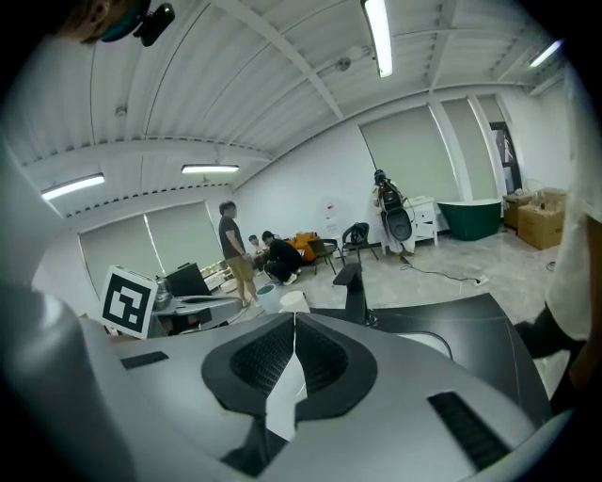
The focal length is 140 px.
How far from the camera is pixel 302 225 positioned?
3190mm

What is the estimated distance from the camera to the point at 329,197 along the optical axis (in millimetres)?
2750

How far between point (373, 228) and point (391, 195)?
3.267 feet

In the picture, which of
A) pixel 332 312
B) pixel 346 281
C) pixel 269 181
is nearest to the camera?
pixel 346 281

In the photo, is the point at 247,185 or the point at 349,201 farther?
the point at 247,185

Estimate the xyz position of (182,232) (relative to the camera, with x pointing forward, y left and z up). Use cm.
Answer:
(285.6, 282.8, 22.6)

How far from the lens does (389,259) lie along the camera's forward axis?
1.988 meters

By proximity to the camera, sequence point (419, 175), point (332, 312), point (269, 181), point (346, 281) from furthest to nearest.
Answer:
point (269, 181) → point (419, 175) → point (332, 312) → point (346, 281)

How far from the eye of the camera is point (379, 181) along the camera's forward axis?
5.929 feet

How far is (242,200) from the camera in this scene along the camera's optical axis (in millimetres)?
3822

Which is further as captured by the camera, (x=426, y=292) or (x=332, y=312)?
(x=426, y=292)

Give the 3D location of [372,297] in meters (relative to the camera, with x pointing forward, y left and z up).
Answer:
(1.418, -0.787, -0.613)

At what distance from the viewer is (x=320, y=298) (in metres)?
1.719

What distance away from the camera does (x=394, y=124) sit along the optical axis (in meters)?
1.862

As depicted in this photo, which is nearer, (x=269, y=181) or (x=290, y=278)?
(x=290, y=278)

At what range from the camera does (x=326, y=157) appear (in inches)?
100.21

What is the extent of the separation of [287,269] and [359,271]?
6.775 ft

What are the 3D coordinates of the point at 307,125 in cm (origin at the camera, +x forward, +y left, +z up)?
(227.6, -12.5, 220.5)

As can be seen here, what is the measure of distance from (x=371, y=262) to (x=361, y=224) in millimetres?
620

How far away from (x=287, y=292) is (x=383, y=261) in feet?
5.135

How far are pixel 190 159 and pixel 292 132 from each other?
1.943 m

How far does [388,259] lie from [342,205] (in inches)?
51.22

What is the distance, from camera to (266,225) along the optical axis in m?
3.677
